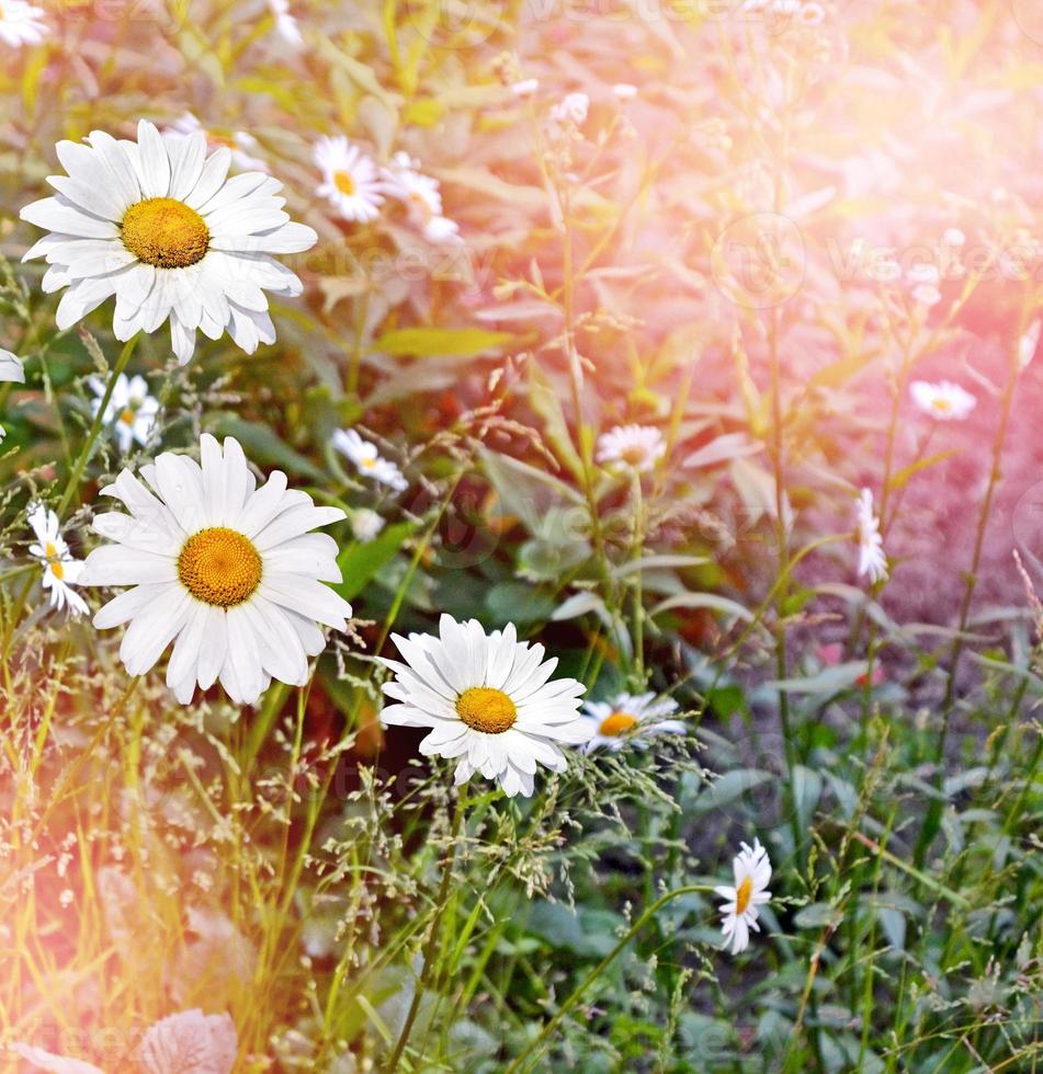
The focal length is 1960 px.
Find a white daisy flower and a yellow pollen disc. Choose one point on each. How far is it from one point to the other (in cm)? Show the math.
White daisy flower: at (166, 238), depth ≈ 42.1 cm
Yellow pollen disc: at (165, 232), depth ≈ 42.1 cm
Gap in the image plane ≈ 0.1 cm
Depth gap = 42.1 − 42.1 = 0.0 cm
Distance = √(gap in the image plane² + depth gap²) = √(0.1² + 0.0²) = 0.1 cm
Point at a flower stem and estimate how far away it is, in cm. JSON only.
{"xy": [95, 426], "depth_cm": 41.4}
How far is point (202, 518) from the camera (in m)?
0.414
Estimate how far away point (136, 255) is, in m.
0.422
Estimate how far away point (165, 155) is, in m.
0.431
